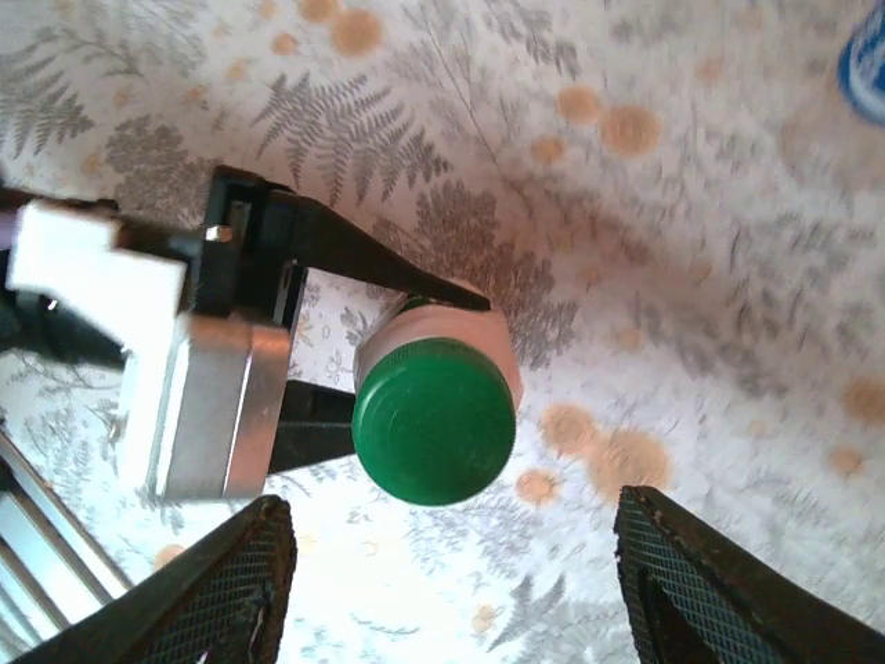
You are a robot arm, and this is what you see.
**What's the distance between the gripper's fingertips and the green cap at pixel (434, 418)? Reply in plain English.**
It measures 3.3 centimeters.

